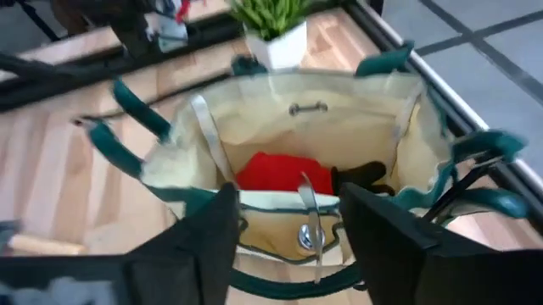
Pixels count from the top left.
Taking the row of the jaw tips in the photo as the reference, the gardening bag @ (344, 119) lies above it.
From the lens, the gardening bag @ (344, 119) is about 0.23 m away.
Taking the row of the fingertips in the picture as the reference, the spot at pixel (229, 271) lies below it.
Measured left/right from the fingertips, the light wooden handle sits 0.30 m to the left.
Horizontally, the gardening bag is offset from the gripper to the right.
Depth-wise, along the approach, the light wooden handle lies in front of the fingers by 0.17 m.
